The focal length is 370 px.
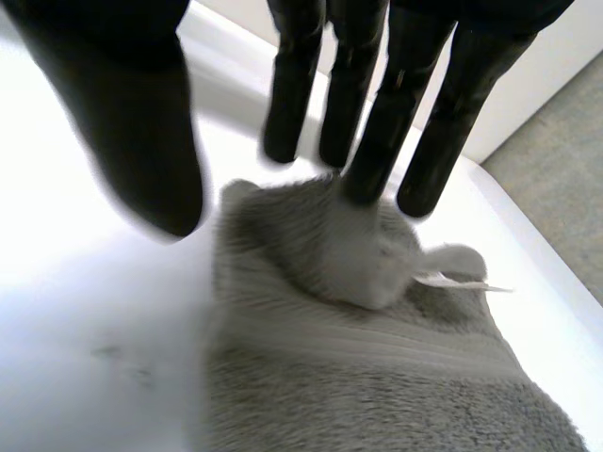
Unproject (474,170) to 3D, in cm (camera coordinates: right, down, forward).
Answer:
(35.4, -10.5, 74.4)

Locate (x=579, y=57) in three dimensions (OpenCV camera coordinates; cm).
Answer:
(51.4, -30.2, 67.2)

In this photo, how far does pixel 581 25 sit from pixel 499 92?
153 millimetres

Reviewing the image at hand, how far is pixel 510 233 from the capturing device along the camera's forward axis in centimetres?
57.7

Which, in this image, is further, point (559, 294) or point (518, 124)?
point (518, 124)

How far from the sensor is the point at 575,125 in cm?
68.4

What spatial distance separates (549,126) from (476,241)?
422 mm

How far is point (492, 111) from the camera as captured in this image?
72.0 centimetres

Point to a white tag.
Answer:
(437,281)

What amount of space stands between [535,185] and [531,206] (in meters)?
0.044

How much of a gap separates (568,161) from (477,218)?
0.292 metres

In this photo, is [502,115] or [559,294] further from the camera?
[502,115]

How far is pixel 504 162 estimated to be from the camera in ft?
2.573

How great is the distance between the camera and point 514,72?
2.189 feet

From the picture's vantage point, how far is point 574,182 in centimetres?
65.7

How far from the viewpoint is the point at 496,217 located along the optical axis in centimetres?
59.4

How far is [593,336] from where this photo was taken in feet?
1.490
